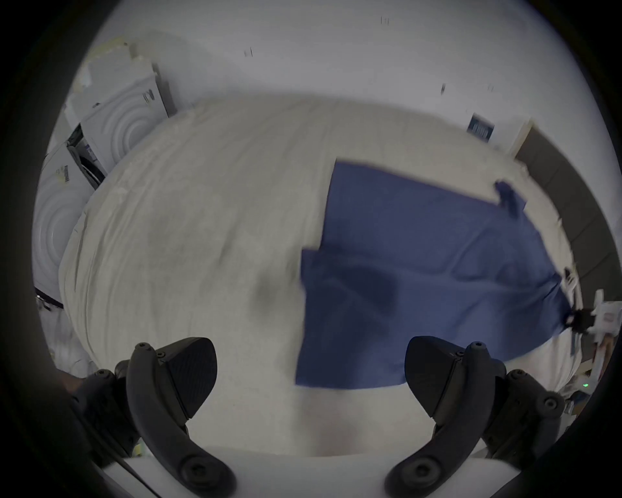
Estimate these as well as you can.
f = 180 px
- farther of the point at (238, 172) and the point at (319, 261): point at (238, 172)
- range offset the point at (467, 213) behind the point at (303, 389) (mm): 117
- the point at (441, 160) depth value (mm): 358
- the point at (279, 202) z-depth (mm): 262
- the point at (188, 233) depth value (mm): 236
- 3D distance between the point at (188, 233) and the point at (319, 261) (mm): 199
